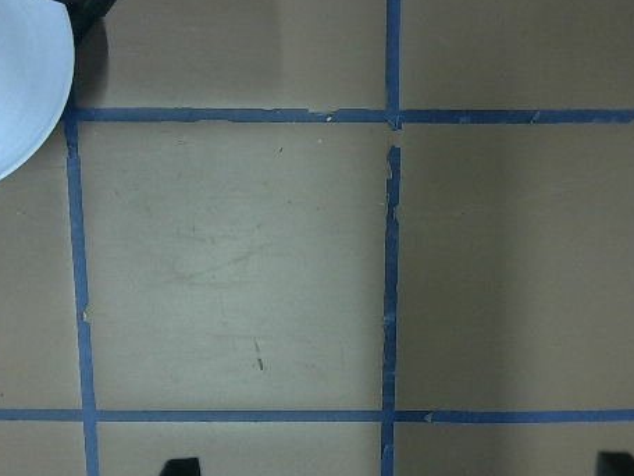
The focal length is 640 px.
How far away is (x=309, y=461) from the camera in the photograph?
531 millimetres

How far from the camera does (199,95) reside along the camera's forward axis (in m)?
0.48

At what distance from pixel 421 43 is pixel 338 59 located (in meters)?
0.06

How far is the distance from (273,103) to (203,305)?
16.5cm

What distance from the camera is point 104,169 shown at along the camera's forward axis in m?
0.49

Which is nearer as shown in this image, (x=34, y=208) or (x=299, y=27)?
(x=299, y=27)

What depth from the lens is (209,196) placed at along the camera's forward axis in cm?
49.4

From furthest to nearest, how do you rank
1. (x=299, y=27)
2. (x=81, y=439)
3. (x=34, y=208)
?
(x=81, y=439)
(x=34, y=208)
(x=299, y=27)

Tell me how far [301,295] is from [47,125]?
0.22 m

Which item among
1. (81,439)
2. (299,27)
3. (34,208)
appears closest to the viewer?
(299,27)

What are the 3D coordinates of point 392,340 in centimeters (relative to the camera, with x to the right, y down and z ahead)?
(6.0, 8.1, 51.0)

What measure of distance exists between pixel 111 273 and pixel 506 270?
307 mm

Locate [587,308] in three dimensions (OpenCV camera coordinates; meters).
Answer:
(0.213, 0.055, 0.500)

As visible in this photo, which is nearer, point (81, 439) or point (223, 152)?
point (223, 152)

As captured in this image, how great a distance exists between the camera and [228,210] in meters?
0.50

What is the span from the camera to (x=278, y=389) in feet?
1.71

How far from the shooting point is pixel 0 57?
462 mm

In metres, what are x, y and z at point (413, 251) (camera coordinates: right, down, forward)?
(0.075, 0.010, 0.497)

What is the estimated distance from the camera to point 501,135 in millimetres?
478

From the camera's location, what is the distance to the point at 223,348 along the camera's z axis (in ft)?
1.69

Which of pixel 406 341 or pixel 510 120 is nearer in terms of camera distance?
pixel 510 120

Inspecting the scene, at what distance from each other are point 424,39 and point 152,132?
21.3 cm

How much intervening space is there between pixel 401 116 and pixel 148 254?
0.22 m
